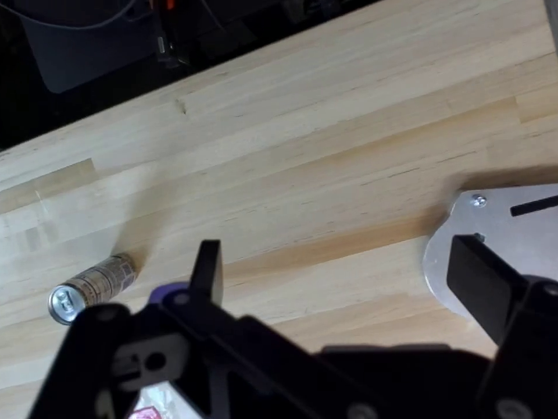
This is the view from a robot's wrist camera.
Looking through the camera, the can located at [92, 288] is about 0.521 m away.
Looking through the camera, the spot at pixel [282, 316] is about 0.603 m away.
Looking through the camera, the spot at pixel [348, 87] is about 0.537 m away.
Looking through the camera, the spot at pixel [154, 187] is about 0.597 m away.
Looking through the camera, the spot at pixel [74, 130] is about 0.600 m away.
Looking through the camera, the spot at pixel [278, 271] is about 0.592 m away.
